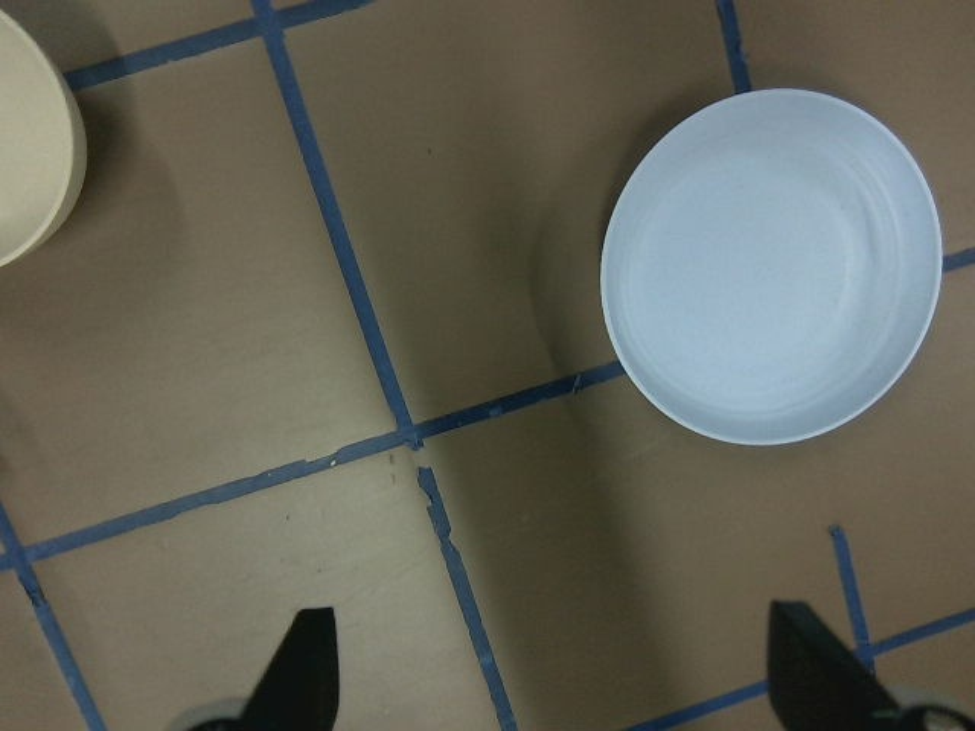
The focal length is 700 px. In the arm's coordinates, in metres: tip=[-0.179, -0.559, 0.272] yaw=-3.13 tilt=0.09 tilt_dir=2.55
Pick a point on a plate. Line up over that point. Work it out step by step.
Plate: at (770, 274)
Going straight down, the gripper lands at: (480, 393)
Gap right in the picture ≈ 0.177 m
Gap up in the picture ≈ 0.071 m
Picture right, in the arm's axes = (cos(yaw), sin(yaw)) = (cos(-3.13), sin(-3.13)) = (-1.000, -0.012)
Picture up, in the arm's axes = (-sin(yaw), cos(yaw)) = (0.012, -1.000)
Move = gap right · picture right + gap up · picture up = 0.177 · (-1.000, -0.012) + 0.071 · (0.012, -1.000) = (-0.176, -0.073) m
New position = tip + move = (-0.179, -0.559) + (-0.176, -0.073) = (-0.355, -0.632) m
Distance to move = √((-0.176)² + (-0.073)²) = 0.191 m
Lined up before moving (within 0.02 m)? 0.191 ≥ 0.02, so no
